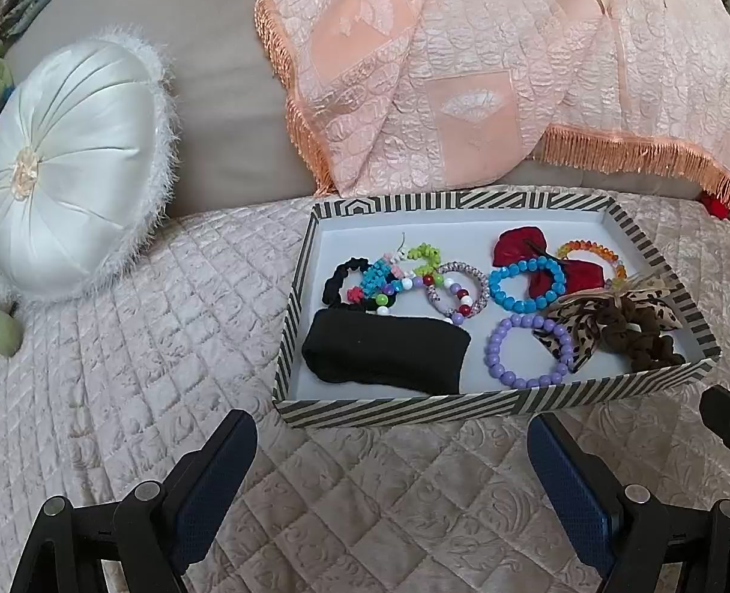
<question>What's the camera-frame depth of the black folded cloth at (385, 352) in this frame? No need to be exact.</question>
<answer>23 centimeters</answer>
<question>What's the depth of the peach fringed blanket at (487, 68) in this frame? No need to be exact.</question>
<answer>35 centimeters</answer>
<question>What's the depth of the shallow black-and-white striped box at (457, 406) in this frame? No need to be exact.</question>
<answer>20 centimeters</answer>
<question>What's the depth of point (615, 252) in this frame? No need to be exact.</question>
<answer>32 centimeters</answer>
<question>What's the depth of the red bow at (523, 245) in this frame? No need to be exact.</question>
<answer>31 centimeters</answer>
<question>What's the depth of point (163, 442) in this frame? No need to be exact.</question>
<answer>23 centimeters</answer>
